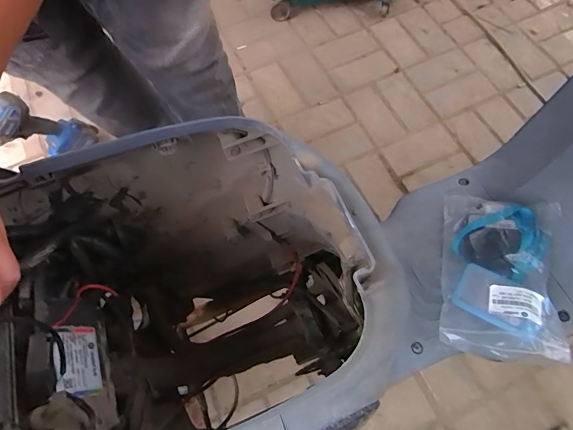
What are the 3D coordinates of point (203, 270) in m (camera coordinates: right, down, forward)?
(-0.119, 0.081, 0.541)

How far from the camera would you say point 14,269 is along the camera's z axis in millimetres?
246

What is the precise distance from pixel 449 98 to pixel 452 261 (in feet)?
2.141

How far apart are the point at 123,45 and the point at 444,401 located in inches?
33.39

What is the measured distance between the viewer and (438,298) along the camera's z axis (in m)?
0.550

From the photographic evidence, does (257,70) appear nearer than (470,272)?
No

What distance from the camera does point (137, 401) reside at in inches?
15.87

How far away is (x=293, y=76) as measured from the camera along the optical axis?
3.591 feet

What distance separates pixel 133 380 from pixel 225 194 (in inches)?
9.05

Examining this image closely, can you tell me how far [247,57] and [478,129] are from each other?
678 mm

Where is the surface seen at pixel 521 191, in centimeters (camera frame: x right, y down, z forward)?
(37.8, -3.8, 61.4)

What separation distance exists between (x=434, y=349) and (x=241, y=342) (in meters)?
0.275

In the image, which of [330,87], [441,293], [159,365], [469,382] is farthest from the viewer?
[330,87]

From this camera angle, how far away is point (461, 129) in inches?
39.86

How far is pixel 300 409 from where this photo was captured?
0.206 meters

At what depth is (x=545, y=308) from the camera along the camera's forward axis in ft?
1.615

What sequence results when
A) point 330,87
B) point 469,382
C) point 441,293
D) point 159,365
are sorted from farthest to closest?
point 330,87, point 469,382, point 441,293, point 159,365

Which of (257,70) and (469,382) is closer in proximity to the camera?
(469,382)

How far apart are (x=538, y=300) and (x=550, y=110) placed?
0.975 ft

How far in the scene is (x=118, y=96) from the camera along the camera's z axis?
638 millimetres

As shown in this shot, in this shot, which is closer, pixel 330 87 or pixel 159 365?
pixel 159 365

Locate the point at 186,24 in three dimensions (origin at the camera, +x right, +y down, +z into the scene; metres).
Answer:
(-0.135, -0.256, 0.505)

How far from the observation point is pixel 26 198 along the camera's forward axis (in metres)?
0.322
